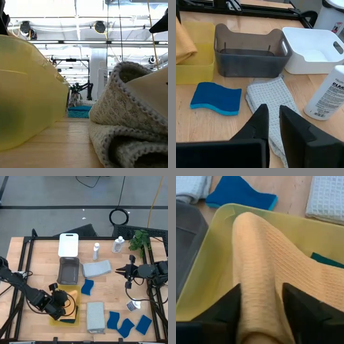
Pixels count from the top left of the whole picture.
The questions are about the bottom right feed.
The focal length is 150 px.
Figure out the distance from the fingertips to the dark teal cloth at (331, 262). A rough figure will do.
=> 5 inches
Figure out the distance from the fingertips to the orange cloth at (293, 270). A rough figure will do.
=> 2 inches
